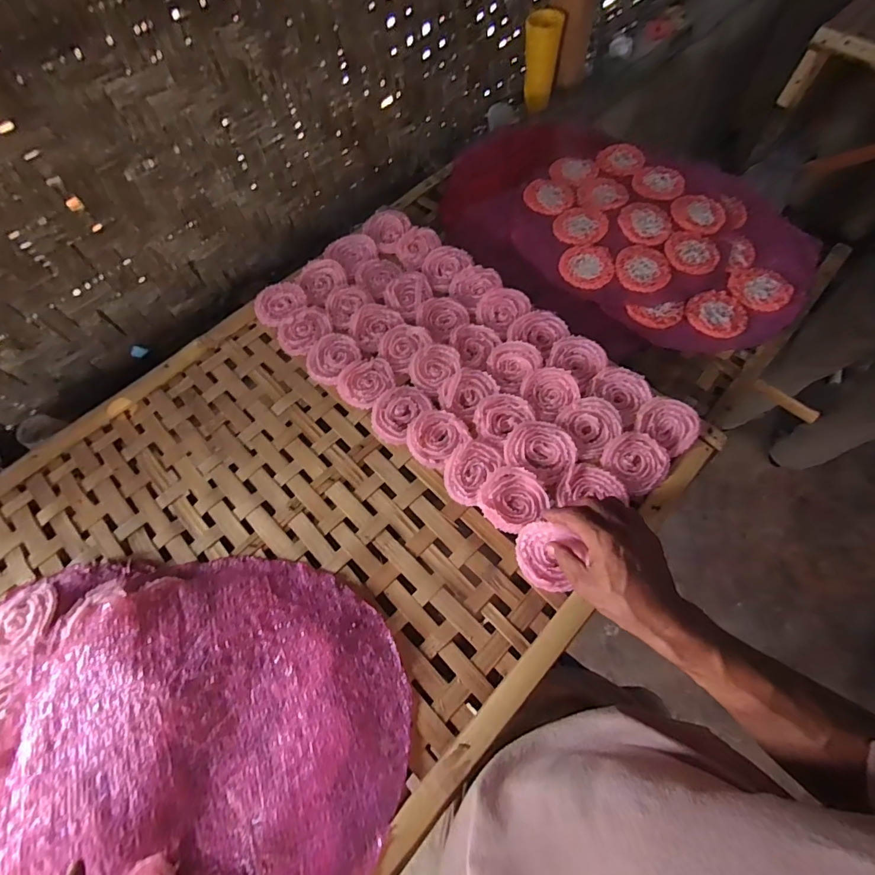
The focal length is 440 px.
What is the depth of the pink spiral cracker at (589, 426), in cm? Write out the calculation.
Edge pixels: (563, 408), (598, 459)
Real span ≈ 7.6 cm
Span in pixels = √((598 − 563)² + (459 − 408)²) = 62 px
Distance = focal length × real span ÷ span in pixels = 440 × 7.6 ÷ 62 = 53.9 cm
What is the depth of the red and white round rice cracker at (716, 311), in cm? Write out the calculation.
Edge pixels: (684, 313), (747, 314)
Real span ≈ 9.1 cm
Span in pixels = √((747 − 684)² + (314 − 313)²) = 63 px
Distance = focal length × real span ÷ span in pixels = 440 × 9.1 ÷ 63 = 63.6 cm
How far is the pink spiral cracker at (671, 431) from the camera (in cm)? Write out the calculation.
Edge pixels: (644, 403), (694, 443)
Real span ≈ 7.8 cm
Span in pixels = √((694 − 644)² + (443 − 403)²) = 64 px
Distance = focal length × real span ÷ span in pixels = 440 × 7.8 ÷ 64 = 53.6 cm
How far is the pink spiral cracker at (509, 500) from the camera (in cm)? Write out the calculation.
Edge pixels: (496, 468), (532, 522)
Real span ≈ 7.5 cm
Span in pixels = √((532 − 496)² + (522 − 468)²) = 65 px
Distance = focal length × real span ÷ span in pixels = 440 × 7.5 ÷ 65 = 50.8 cm
